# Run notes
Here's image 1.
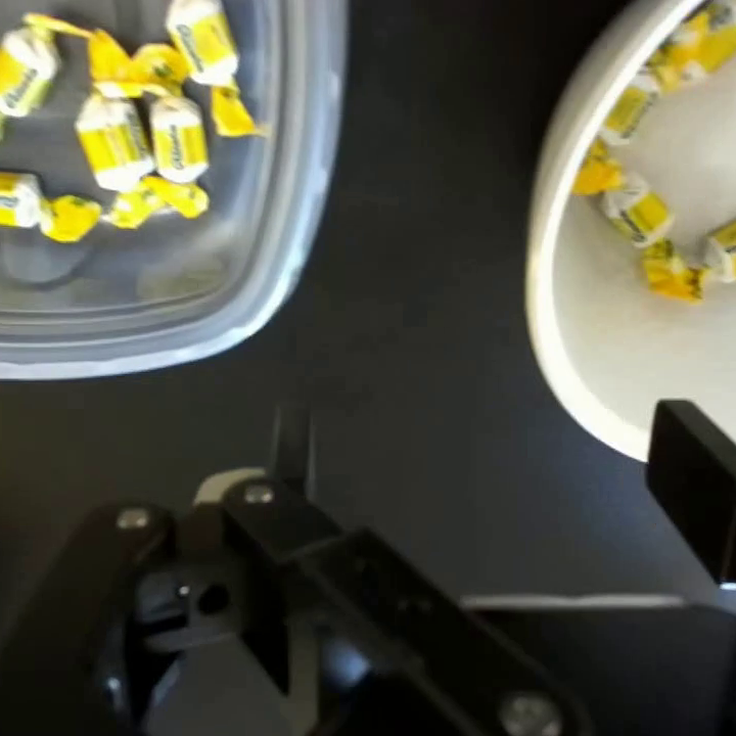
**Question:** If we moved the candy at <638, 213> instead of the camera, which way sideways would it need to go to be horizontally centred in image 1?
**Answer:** left

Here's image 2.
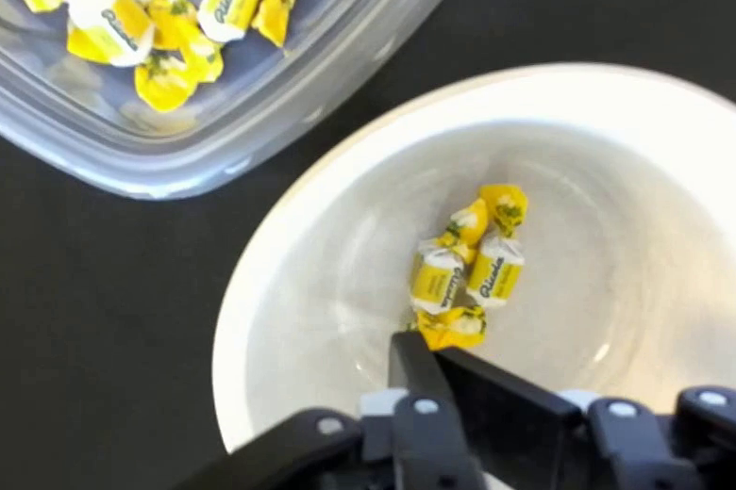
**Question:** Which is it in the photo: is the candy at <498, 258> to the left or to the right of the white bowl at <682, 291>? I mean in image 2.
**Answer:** left

